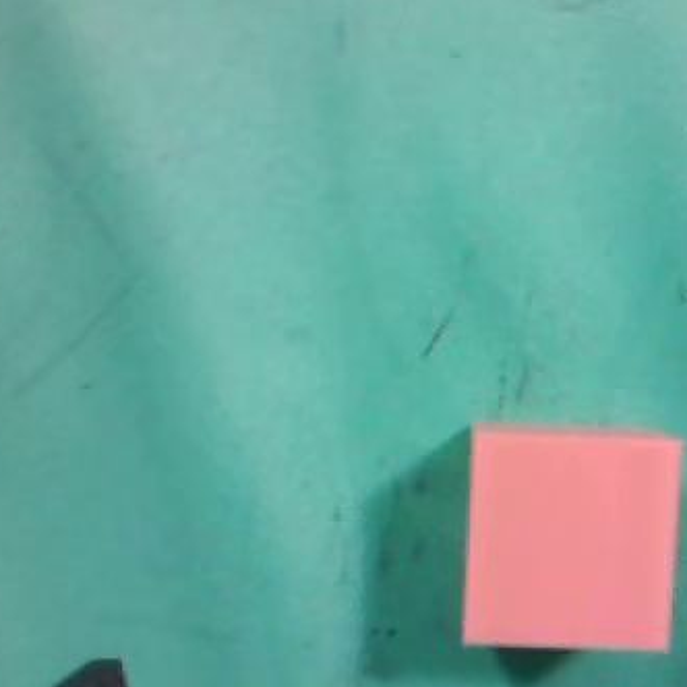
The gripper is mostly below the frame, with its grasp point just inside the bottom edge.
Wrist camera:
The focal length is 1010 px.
* **the cube block @ [572, 539] along-axis distance ahead of gripper:** 3.0 cm.
* **the cube block @ [572, 539] horizontal side vs hand:** Right.
